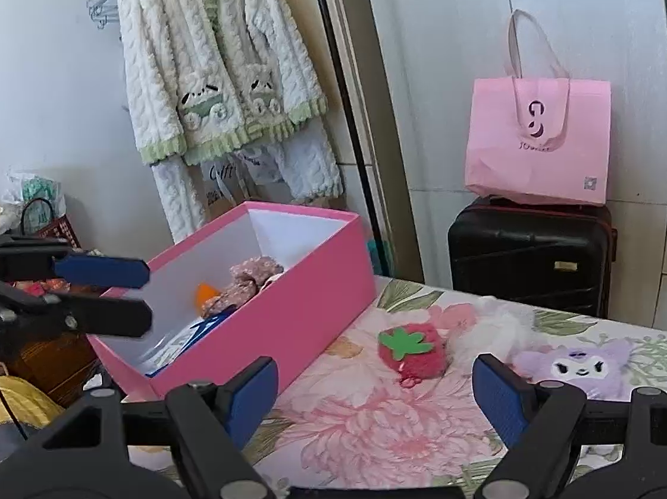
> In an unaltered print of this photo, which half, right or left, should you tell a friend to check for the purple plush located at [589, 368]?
right
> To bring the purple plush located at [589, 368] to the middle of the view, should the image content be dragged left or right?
left
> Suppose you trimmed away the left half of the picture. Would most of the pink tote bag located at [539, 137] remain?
yes
